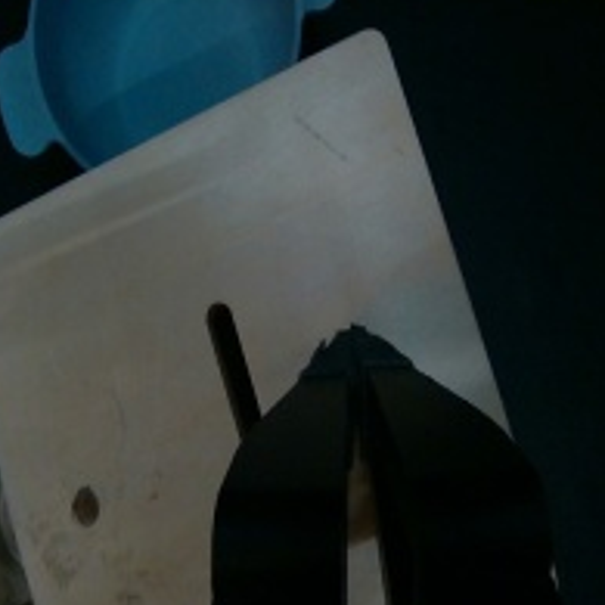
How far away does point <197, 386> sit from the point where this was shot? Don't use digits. five inches
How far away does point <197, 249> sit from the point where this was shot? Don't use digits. six inches
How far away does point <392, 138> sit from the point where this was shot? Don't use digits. five inches
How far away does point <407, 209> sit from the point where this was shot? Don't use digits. five inches
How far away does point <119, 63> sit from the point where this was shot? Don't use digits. nine inches
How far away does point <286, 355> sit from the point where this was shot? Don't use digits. five inches
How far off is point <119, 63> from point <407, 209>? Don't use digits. seven inches
